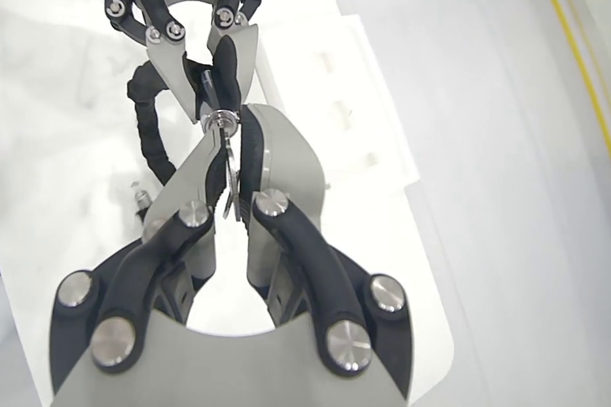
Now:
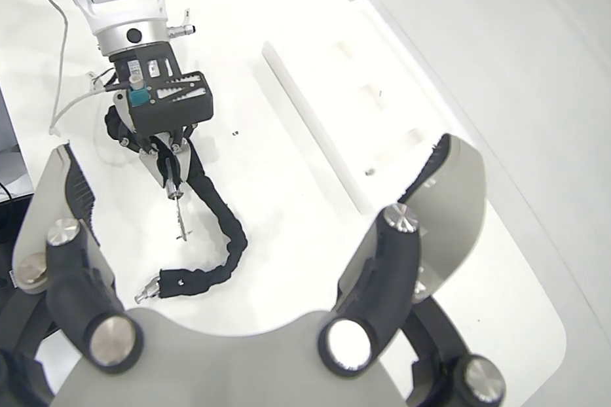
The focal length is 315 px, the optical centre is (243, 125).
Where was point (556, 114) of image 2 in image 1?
[476, 149]
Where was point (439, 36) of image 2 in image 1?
[398, 56]
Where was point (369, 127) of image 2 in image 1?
[334, 143]
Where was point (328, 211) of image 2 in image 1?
hidden
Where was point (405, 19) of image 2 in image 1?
[373, 32]
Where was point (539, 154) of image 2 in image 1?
[454, 181]
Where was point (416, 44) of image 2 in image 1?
[376, 58]
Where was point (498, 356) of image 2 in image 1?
hidden
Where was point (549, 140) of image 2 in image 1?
[465, 171]
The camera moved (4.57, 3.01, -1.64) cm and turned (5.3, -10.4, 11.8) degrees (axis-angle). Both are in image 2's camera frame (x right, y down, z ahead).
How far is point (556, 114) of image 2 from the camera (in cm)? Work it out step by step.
Same point in image 1: (476, 149)
Lens distortion: too large to triangulate
Estimated depth ≈ 127.9 cm
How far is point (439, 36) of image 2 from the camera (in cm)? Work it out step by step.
Same point in image 1: (398, 56)
Lens distortion: too large to triangulate
Estimated depth ≈ 137.0 cm
